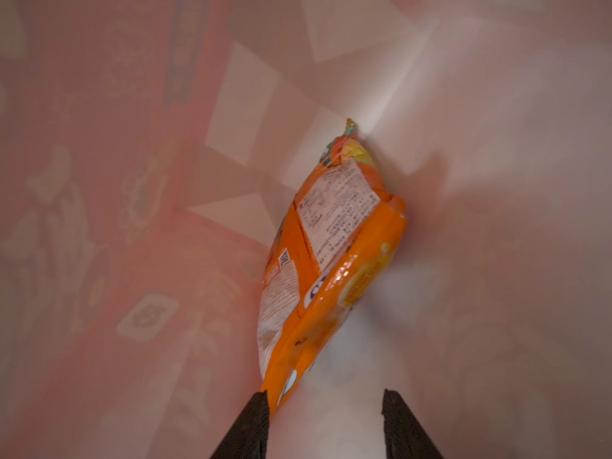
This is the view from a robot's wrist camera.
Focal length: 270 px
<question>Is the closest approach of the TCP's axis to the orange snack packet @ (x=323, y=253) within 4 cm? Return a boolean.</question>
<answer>True</answer>
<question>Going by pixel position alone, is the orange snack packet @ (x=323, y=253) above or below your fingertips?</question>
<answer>Above</answer>
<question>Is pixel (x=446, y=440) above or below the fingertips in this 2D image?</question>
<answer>Below</answer>
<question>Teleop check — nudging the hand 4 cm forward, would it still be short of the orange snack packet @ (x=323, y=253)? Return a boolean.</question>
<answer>True</answer>
